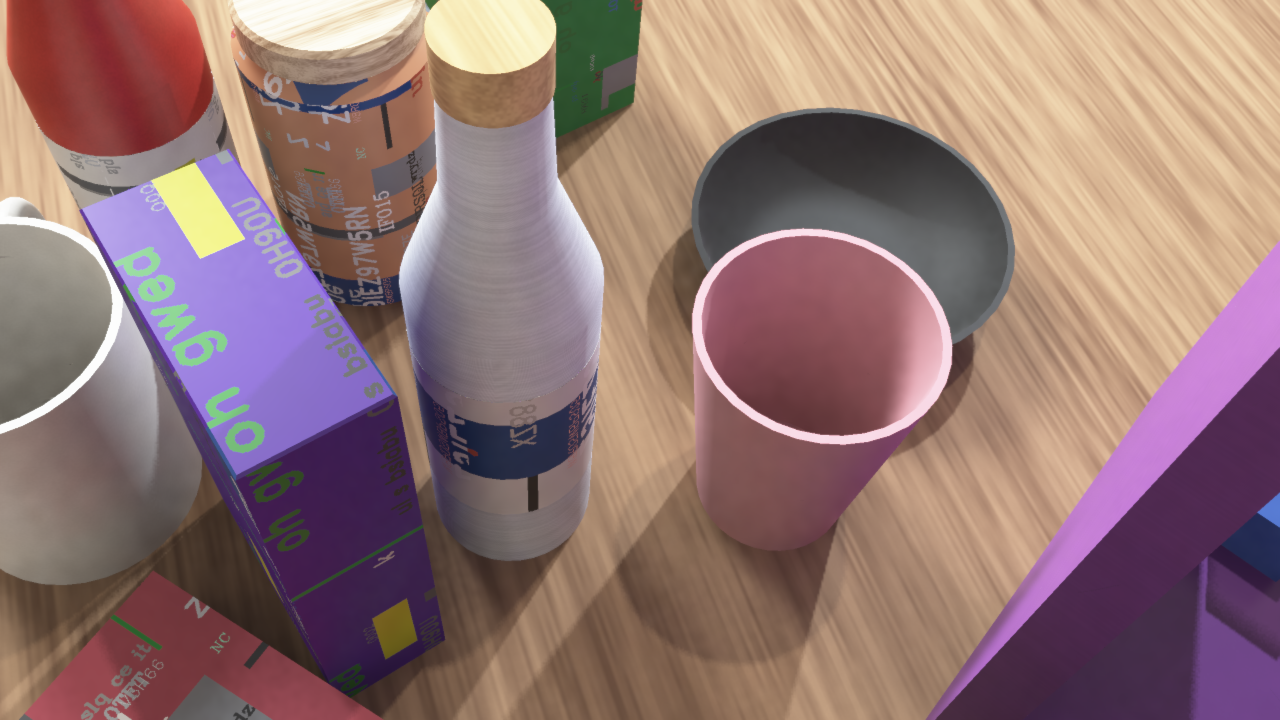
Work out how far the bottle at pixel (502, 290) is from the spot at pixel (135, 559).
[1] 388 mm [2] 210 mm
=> 2
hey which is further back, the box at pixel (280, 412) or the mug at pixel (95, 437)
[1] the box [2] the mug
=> 2
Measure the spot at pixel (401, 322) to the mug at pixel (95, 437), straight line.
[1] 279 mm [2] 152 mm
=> 2
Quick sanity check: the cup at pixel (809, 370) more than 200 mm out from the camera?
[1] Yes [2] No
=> 1
